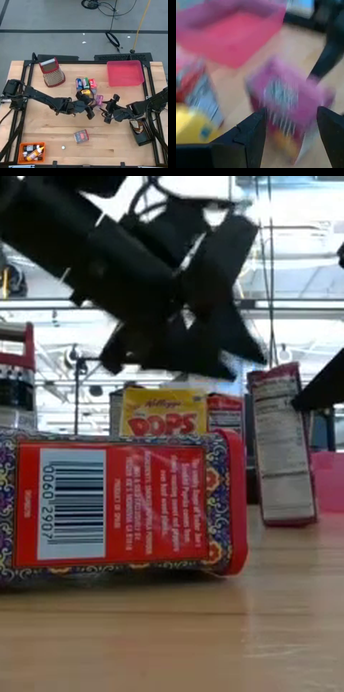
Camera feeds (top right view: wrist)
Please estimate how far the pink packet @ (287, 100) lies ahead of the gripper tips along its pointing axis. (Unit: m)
0.016 m
